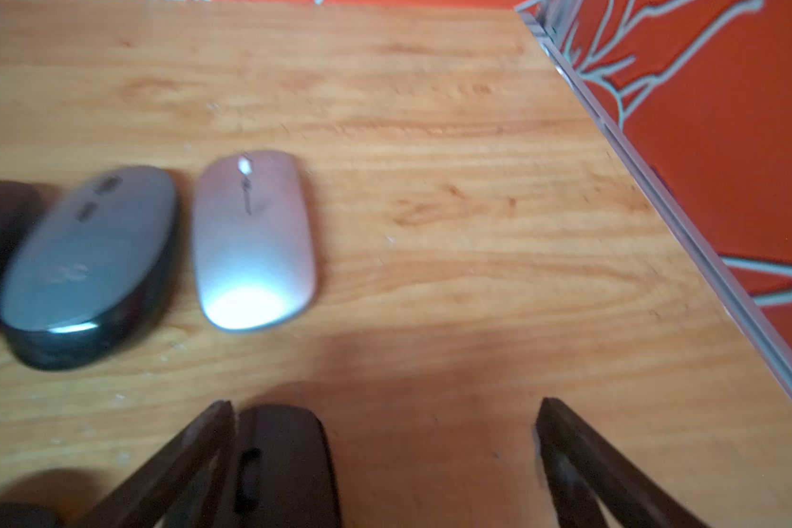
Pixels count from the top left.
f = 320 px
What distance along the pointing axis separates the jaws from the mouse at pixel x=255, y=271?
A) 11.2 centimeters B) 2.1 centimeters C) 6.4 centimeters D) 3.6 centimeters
C
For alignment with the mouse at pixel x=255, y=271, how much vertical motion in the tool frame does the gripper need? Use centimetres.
up 0.8 centimeters
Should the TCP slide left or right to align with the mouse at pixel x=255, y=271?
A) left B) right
A
